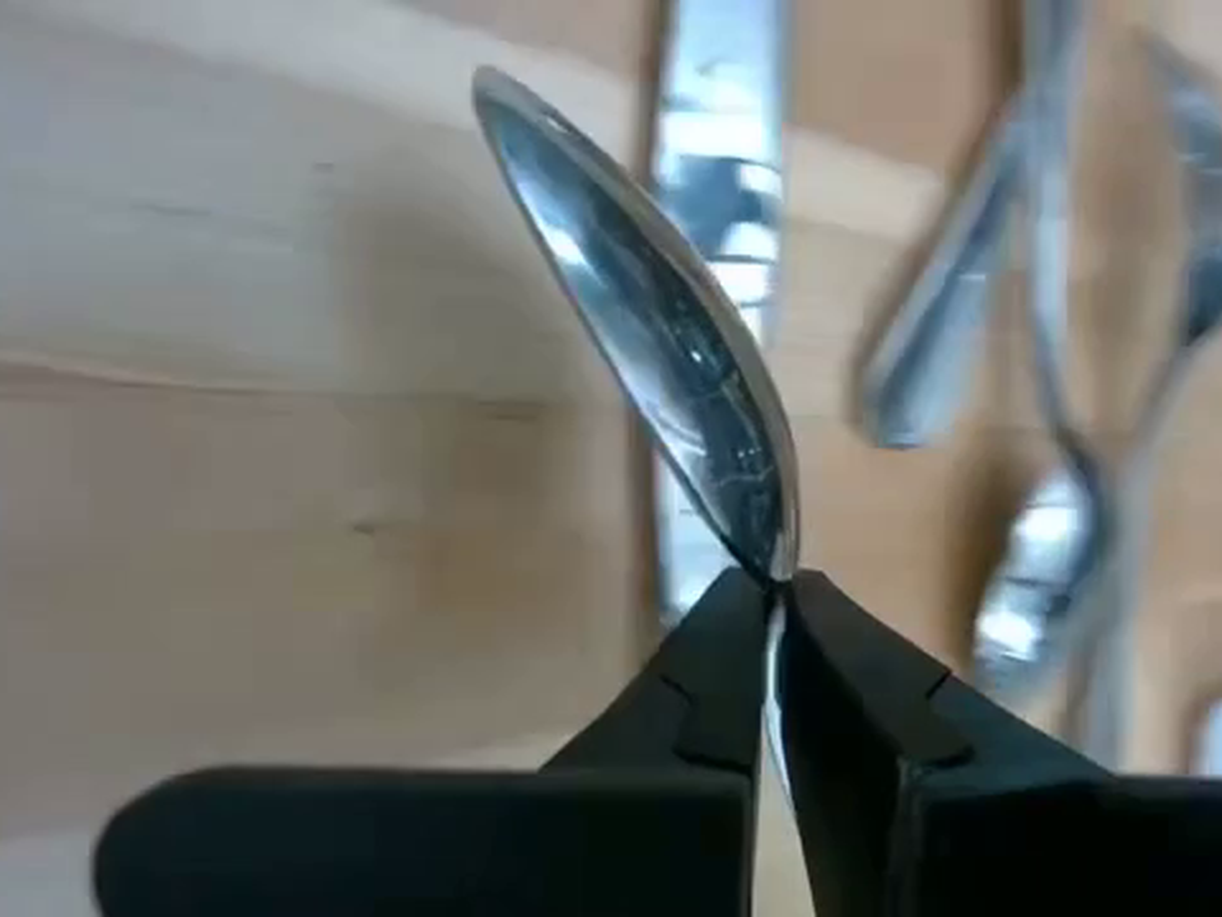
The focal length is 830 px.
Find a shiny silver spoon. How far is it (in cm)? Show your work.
Position in the image: (655, 309)
Edge pixels: (599, 346), (713, 278)
Span in pixels = √((713 - 599)² + (346 - 278)²) = 133 px
Actual span ≈ 1.5 cm
Distance from the camera = focal length × actual span / span in pixels = 830 × 1.5 / 133 = 9.4 cm
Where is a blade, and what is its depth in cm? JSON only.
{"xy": [719, 118], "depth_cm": 12.0}
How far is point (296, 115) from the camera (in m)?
0.091
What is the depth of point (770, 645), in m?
0.088
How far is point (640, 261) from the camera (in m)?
0.089
